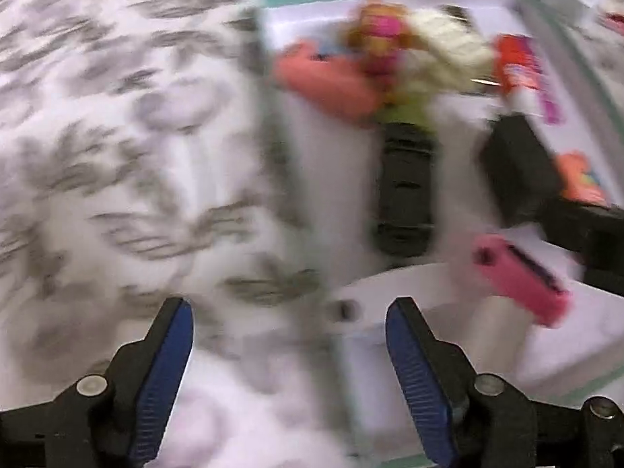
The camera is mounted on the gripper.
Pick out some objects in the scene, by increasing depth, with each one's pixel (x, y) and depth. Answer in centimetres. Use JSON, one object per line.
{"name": "pink toy car", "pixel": [512, 274], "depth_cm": 15.7}
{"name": "black box", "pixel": [522, 175], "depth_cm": 18.3}
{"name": "black toy car", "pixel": [403, 228], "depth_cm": 18.7}
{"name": "coral pink toy", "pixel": [338, 86], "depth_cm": 23.0}
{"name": "purple marker", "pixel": [552, 115], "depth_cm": 23.2}

